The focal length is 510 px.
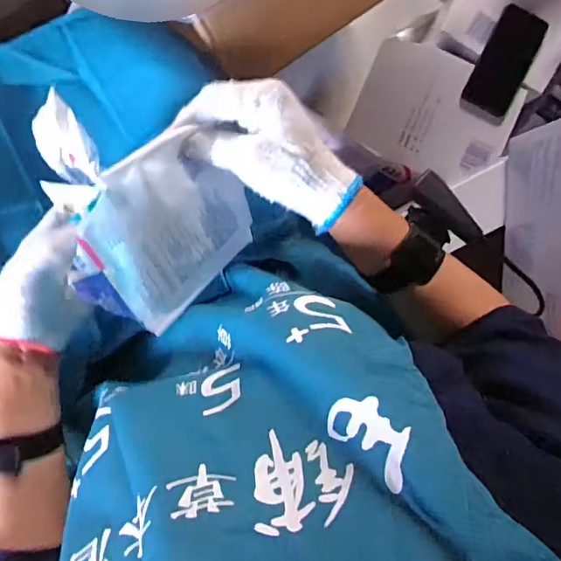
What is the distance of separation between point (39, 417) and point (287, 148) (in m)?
0.29

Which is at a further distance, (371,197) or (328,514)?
(371,197)

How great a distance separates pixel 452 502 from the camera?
0.21m

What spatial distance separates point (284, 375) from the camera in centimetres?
32.2

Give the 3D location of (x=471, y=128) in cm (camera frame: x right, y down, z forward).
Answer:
(31.1, -24.7, 82.7)

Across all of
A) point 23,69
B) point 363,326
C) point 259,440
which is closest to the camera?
point 259,440

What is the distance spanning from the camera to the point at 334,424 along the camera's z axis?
268 mm

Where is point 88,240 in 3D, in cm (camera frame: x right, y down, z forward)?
(-13.9, -2.9, 36.8)

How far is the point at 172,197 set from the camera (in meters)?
0.39

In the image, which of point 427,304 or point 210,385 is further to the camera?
point 427,304

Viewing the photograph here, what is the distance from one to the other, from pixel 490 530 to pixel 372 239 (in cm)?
24.4

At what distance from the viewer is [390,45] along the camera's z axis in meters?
0.80

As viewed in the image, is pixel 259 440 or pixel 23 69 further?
pixel 23 69

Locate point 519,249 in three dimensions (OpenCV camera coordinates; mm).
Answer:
(280, -36, 594)

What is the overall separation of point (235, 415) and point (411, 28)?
0.98m

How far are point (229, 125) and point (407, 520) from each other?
0.30 m

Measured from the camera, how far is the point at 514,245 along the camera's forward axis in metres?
0.60

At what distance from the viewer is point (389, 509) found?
229 mm

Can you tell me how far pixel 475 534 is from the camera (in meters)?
0.20

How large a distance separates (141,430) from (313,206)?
209mm

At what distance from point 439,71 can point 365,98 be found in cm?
12.6

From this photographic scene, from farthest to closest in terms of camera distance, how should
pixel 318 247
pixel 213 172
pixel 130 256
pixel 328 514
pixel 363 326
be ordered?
pixel 318 247 > pixel 213 172 > pixel 130 256 > pixel 363 326 > pixel 328 514

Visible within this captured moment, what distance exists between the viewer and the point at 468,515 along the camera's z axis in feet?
0.67
